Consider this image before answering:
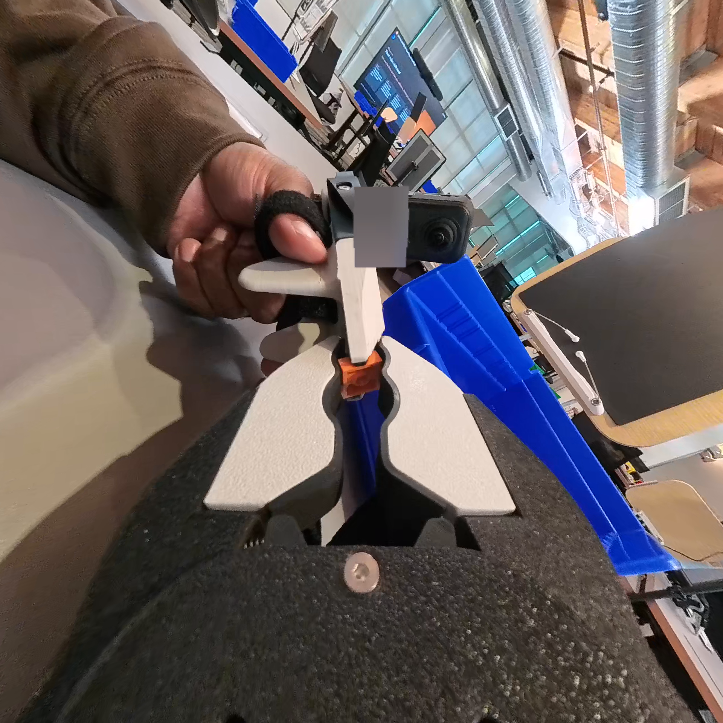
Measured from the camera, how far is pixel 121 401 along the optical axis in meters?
0.149

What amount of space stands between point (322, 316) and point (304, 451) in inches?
4.17

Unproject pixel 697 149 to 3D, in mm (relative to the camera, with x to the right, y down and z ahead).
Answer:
(4052, -2555, 3653)

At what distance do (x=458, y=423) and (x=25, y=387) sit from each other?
6.79 inches

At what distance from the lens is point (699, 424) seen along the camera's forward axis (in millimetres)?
410

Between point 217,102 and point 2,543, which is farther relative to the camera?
point 217,102

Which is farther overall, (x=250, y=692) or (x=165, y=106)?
(x=165, y=106)

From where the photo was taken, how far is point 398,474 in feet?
0.231

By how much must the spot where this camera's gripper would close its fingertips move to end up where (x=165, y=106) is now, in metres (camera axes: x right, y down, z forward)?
(-0.100, -0.122, 0.011)

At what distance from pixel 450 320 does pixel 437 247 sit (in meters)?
0.088

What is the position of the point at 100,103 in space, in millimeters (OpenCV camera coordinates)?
(-129, -128, 150)

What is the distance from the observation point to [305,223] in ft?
0.436

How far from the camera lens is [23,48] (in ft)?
0.469

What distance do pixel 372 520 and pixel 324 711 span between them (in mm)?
159

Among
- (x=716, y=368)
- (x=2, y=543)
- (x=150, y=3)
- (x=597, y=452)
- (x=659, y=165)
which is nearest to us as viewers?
(x=2, y=543)

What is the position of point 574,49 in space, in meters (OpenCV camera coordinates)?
(2.729, -4.003, 3.887)

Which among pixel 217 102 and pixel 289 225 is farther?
pixel 217 102

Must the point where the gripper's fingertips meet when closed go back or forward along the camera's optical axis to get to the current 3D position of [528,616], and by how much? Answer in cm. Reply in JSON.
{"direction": "back", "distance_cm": 9.9}

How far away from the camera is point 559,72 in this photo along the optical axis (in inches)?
166.77

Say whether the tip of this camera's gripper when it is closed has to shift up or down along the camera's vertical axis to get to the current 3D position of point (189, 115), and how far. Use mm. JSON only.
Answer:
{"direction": "up", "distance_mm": 120}

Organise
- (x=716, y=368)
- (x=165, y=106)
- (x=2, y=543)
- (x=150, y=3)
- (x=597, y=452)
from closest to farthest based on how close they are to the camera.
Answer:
(x=2, y=543) < (x=165, y=106) < (x=716, y=368) < (x=150, y=3) < (x=597, y=452)

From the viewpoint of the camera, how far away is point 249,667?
0.040 m

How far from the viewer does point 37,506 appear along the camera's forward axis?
11.1 centimetres

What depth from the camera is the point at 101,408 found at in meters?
0.142

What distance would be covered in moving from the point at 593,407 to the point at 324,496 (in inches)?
20.91

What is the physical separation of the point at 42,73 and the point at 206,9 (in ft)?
1.372

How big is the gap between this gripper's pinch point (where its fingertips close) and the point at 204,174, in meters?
0.127
